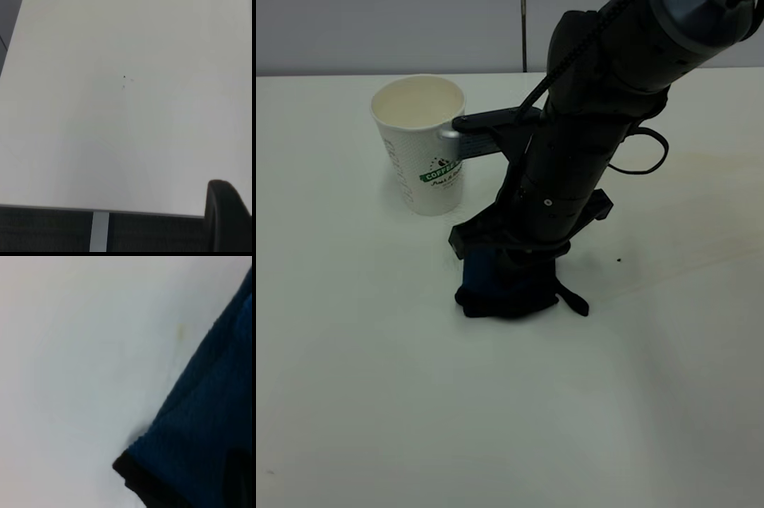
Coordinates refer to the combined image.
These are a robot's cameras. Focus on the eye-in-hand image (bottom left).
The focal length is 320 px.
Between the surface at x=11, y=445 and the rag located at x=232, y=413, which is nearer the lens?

The rag located at x=232, y=413, I think.

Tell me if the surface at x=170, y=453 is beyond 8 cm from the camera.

yes

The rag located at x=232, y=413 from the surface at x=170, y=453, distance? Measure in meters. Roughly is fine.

Best guess: 0.03 m.

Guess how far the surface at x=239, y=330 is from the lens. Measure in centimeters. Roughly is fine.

The depth is 12 cm.

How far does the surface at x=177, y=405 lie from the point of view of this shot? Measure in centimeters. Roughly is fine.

It's about 14 cm away.

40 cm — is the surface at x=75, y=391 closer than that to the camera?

yes

